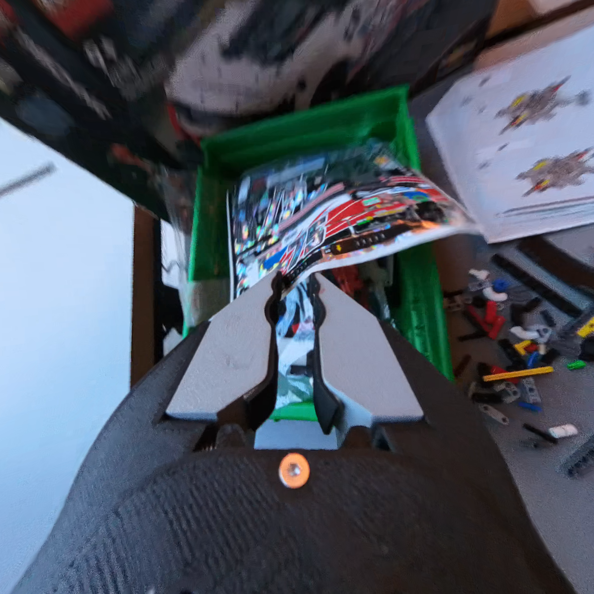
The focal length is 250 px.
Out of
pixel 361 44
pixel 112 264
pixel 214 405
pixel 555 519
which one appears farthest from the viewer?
pixel 112 264

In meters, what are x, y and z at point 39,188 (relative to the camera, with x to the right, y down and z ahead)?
(-0.396, -0.167, 0.384)

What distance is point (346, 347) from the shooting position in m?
0.084

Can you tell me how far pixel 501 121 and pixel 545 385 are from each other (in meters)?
0.291

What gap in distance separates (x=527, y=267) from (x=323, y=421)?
0.295 metres

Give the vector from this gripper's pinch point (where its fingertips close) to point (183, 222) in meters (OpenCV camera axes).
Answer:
(-0.109, -0.057, 0.088)

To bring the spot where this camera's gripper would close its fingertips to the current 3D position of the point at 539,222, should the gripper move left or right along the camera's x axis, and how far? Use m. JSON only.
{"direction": "right", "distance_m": 0.249}

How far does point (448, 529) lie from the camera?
1.67 inches

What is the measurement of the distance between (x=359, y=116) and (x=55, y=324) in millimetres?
419

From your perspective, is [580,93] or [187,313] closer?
[187,313]

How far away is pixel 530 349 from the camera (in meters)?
0.235

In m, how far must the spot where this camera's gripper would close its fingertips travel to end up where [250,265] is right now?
0.069

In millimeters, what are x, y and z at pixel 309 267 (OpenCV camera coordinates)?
(7, -17, 144)

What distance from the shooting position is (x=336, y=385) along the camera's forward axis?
7.1cm

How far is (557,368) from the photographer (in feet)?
0.758

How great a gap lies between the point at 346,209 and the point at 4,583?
467mm

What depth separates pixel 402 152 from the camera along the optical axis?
23.0 cm

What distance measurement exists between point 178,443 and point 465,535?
58 mm

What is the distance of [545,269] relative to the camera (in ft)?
0.814

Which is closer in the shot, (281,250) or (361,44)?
(281,250)

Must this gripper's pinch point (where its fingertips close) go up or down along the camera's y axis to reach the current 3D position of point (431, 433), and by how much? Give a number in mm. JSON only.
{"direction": "down", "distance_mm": 48}

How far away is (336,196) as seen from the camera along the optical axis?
0.616 ft

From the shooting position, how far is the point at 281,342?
0.864 feet

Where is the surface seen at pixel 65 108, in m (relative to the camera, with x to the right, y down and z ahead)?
(-0.184, -0.149, 0.197)

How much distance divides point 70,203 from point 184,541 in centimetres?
46.8

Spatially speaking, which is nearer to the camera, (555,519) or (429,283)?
(429,283)

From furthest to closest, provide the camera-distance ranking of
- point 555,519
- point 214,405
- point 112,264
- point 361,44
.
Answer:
point 112,264
point 361,44
point 555,519
point 214,405
